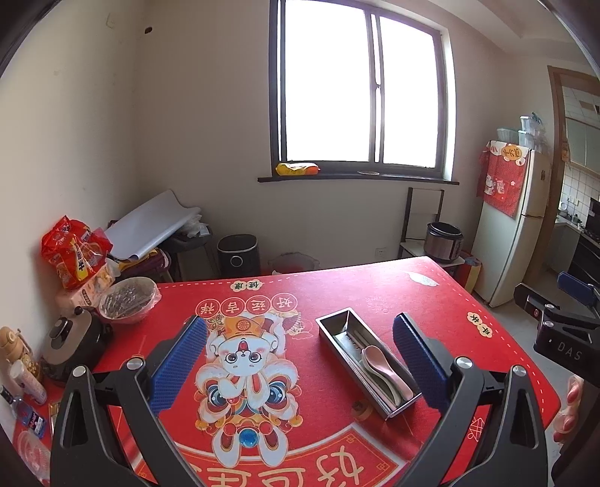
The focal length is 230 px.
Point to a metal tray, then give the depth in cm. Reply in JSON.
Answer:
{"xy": [336, 321], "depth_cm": 53.3}

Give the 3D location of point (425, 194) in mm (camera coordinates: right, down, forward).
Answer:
(949, -404, 1498)

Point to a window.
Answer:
(360, 90)

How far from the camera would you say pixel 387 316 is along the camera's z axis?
0.56 m

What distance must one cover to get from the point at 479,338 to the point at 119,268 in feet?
4.03

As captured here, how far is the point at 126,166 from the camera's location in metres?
0.98

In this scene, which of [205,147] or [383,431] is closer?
[383,431]

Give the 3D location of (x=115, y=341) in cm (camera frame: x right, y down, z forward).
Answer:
(-49.1, 24.8, 43.8)

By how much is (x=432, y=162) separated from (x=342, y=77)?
997mm

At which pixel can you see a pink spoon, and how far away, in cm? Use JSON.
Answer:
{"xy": [379, 360], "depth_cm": 41.2}

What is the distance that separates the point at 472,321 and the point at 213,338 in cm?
69.7

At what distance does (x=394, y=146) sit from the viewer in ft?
4.81

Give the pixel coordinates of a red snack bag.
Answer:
[73,251]

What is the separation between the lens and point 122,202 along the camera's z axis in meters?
0.96

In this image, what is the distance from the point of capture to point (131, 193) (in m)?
1.06

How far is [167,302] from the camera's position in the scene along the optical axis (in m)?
0.60

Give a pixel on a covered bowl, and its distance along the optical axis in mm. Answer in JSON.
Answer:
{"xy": [129, 300], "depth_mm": 502}

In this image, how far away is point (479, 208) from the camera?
1627mm

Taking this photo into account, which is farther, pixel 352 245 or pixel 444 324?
pixel 352 245

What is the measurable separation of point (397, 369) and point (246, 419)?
30.2 centimetres

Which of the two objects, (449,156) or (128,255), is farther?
(449,156)

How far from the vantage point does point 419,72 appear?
119.6 centimetres
